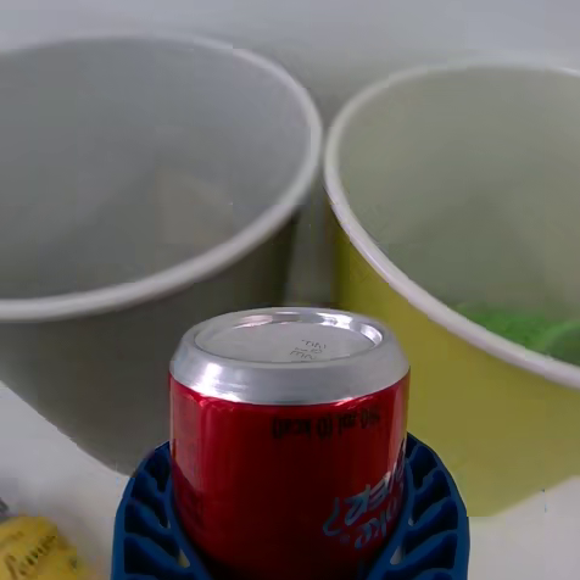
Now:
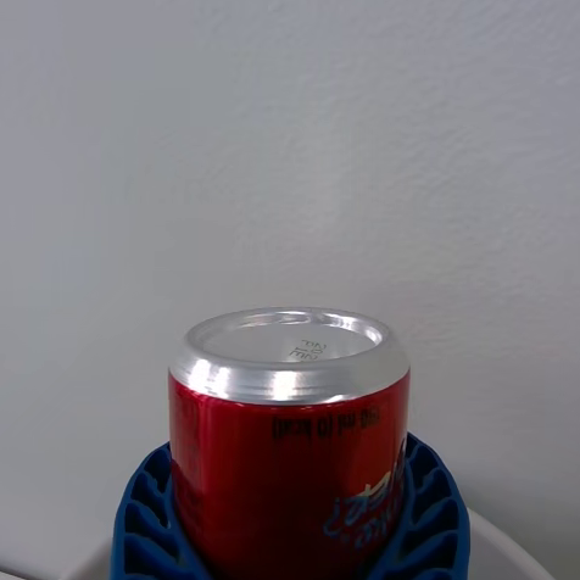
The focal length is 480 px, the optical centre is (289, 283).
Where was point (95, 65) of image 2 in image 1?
out of view
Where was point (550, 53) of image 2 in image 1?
out of view
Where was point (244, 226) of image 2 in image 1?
out of view
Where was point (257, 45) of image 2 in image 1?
out of view
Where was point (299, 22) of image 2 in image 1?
out of view
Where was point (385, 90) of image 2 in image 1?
out of view
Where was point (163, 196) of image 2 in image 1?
out of view
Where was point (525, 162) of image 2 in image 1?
out of view
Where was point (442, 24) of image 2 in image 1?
out of view
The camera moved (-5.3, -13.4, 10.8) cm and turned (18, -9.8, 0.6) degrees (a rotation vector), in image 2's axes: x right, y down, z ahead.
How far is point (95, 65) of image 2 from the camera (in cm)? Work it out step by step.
In image 1: out of view, so can't triangulate
Depth by eye ≈ 20.0 cm
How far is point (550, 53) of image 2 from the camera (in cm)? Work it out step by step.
In image 1: out of view, so can't triangulate
Depth by eye ≈ 14.7 cm
